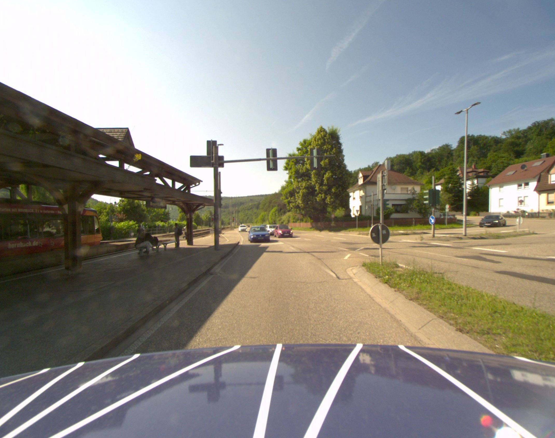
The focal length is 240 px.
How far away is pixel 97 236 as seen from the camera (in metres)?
19.7

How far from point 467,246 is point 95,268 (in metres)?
17.8

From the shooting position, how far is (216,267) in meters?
9.20

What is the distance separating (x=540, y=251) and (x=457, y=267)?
5.83 meters

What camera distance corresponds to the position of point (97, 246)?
61.6 ft

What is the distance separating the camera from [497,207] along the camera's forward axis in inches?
1831

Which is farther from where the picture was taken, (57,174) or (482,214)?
(482,214)

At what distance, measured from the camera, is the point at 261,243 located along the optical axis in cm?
2002

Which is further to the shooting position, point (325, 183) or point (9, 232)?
point (325, 183)

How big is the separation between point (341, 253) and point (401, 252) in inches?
108

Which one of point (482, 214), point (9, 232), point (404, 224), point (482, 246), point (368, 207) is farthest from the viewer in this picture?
point (482, 214)

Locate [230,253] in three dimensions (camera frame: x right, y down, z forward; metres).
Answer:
(-2.61, 1.93, 13.16)

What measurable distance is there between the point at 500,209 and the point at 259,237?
2054 inches

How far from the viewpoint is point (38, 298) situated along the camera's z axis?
581 centimetres

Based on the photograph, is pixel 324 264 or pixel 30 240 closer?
pixel 324 264

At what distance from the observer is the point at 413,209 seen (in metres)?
37.7

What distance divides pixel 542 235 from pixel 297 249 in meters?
17.5

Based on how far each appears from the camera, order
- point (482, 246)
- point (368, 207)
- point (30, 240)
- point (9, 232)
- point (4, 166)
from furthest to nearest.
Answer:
point (368, 207) > point (30, 240) > point (9, 232) > point (482, 246) > point (4, 166)

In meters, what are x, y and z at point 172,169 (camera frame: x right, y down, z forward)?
(-5.80, -2.76, 13.34)

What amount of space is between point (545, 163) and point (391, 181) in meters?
25.5

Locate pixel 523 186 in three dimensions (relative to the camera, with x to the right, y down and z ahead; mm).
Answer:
(43792, -5804, 41924)

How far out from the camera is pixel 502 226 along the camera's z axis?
26.3 meters

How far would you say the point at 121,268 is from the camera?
9733mm
